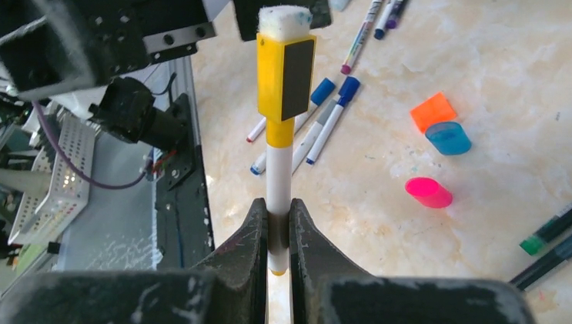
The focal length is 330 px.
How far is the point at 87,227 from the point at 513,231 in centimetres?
77.8

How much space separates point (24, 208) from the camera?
0.844m

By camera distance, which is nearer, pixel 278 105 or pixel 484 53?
pixel 278 105

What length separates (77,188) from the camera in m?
0.775

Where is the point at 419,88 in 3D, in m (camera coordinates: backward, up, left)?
(-0.310, 0.070, -0.126)

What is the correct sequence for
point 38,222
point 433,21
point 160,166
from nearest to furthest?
point 433,21
point 160,166
point 38,222

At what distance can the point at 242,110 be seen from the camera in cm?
49.9

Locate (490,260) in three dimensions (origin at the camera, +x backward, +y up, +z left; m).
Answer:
(-0.225, -0.068, -0.141)

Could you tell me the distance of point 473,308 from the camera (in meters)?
0.032

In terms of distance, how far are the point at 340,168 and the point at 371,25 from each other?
0.175 meters

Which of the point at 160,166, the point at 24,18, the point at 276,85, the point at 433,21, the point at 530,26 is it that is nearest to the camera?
the point at 276,85

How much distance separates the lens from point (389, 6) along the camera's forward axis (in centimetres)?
35.9

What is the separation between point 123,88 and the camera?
49.1 cm

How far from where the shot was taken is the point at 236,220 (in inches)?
16.38

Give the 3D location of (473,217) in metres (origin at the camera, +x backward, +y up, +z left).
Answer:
(-0.241, -0.041, -0.138)

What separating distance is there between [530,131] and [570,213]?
0.216ft

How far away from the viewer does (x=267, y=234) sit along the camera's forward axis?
10.1cm

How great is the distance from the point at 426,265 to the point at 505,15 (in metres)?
0.223

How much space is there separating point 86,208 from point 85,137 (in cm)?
22.3

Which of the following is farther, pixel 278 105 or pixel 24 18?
pixel 24 18

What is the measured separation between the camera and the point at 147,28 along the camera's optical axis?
18.6 cm

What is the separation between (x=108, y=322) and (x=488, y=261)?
0.836 feet

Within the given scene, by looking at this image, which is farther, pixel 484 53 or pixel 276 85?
pixel 484 53
